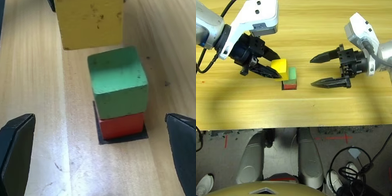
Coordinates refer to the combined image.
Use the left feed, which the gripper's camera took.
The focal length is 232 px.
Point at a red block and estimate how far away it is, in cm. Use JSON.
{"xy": [122, 125], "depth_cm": 20.8}
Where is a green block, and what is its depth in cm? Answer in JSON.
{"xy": [117, 82], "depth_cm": 17.3}
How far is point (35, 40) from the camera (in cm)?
32.3
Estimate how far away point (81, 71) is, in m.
0.279
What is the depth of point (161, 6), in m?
0.314
